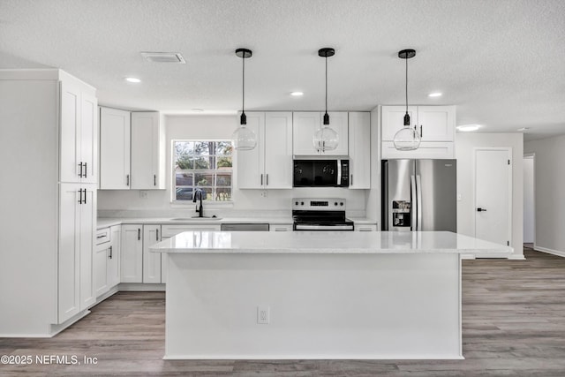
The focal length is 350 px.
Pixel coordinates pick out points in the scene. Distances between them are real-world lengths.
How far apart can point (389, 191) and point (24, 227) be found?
12.1 feet

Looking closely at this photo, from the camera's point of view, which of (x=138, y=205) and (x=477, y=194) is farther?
(x=477, y=194)

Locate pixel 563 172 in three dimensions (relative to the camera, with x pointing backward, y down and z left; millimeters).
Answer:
(-6395, -293, -5182)

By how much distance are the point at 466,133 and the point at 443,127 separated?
2373 mm

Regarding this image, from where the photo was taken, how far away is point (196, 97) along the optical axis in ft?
13.1

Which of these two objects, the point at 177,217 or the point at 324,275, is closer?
the point at 324,275

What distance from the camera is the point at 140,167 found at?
471 centimetres

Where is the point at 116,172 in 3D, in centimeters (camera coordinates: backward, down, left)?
(-453, -21, 217)

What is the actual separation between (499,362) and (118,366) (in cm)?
274

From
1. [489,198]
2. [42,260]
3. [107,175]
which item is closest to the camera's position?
[42,260]

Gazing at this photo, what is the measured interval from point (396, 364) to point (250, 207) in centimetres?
307

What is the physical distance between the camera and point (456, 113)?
15.4ft

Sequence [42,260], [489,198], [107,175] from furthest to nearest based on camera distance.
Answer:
[489,198] → [107,175] → [42,260]

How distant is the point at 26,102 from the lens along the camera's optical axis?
2953 mm

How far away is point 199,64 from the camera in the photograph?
2914mm

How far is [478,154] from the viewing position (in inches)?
246

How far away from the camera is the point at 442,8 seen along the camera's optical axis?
1.98 metres

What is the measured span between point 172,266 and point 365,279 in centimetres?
142

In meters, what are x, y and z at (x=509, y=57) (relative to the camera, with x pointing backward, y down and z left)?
(-2.71, -1.02, -1.78)

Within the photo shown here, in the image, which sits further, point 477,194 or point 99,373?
point 477,194

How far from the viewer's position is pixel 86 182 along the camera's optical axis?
335 cm

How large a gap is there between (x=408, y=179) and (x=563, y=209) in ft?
14.3

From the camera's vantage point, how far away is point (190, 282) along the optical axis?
8.33ft
